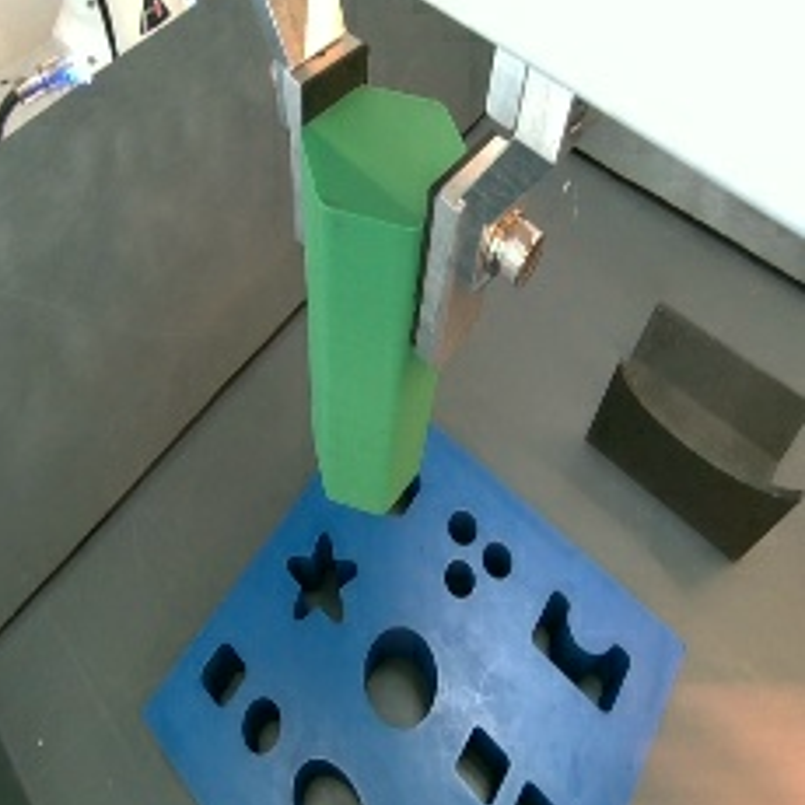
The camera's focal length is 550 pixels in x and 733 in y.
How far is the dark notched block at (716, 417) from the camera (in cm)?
40.0
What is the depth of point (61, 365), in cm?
40.0
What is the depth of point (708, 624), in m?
0.371
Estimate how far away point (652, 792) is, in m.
0.329
